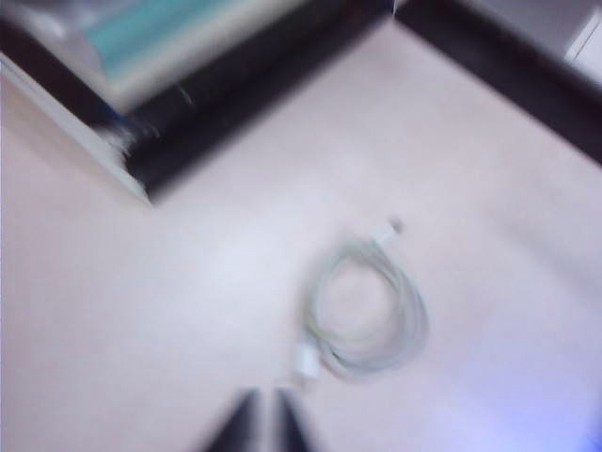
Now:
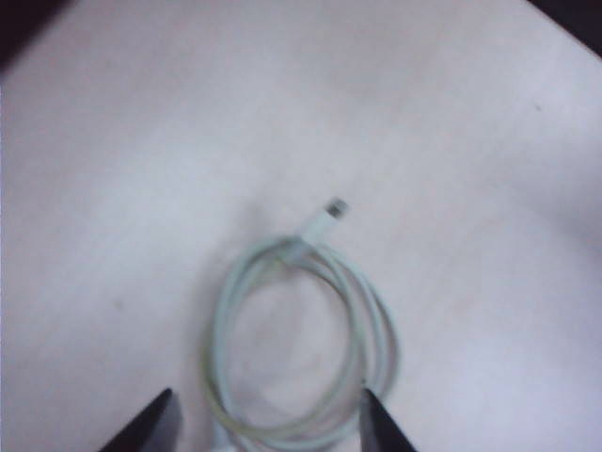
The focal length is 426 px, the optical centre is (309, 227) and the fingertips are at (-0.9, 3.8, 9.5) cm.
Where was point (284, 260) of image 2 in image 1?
[364, 254]
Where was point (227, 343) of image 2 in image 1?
[323, 296]
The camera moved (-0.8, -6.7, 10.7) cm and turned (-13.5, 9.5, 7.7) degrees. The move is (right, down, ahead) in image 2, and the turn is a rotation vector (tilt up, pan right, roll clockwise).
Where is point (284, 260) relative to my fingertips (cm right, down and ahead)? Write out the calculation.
Match in image 1: (364, 254)
Lens distortion: small
Without the rotation = (364, 254) rotated by (13.5, -9.5, -7.7) degrees = (290, 150)
Shift in y = 150 - 260 = -110 px
Pixels from centre = 150 - 227 = -77 px
Depth = (focal length * move down - pixels from centre * move ahead) / shift = (426 * (-6.7) - (-77) * 10.7) / (-110) = (-2854.2 - (-823.9)) / (-110) = -2030.3 / (-110) = 18.5 cm
Right of the camera = (x - centre x) * depth / focal length = (284 - 309) * 18.5 / 426 = -1.1 cm
Down from the camera = (y - centre y) * depth / focal length = (260 - 227) * 18.5 / 426 = 1.4 cm
Offset = (right, down, depth) - fingertips = (-1.1, 1.4, 18.5) - (-0.9, 3.8, 9.5) = (-0.2, -2.4, 9.0) cm
Between the fingers? no
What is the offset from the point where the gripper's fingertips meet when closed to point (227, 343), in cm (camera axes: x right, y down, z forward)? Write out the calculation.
Match in image 1: (323, 296)
Lens distortion: small
Without the rotation = (323, 296) rotated by (13.5, -9.5, -7.7) degrees = (254, 197)
Shift in y = 197 - 343 = -146 px
Pixels from centre = 197 - 227 = -30 px
Depth = (focal length * move down - pixels from centre * move ahead) / shift = (426 * (-6.7) - (-30) * 10.7) / (-146) = (-2854.2 - (-321)) / (-146) = -2533.2 / (-146) = 17.4 cm
Right of the camera = (x - centre x) * depth / focal length = (227 - 309) * 17.4 / 426 = -3.3 cm
Down from the camera = (y - centre y) * depth / focal length = (343 - 227) * 17.4 / 426 = 4.7 cm
Offset = (right, down, depth) - fingertips = (-3.3, 4.7, 17.4) - (-0.9, 3.8, 9.5) = (-2.4, 0.9, 7.9) cm
Between the fingers? no
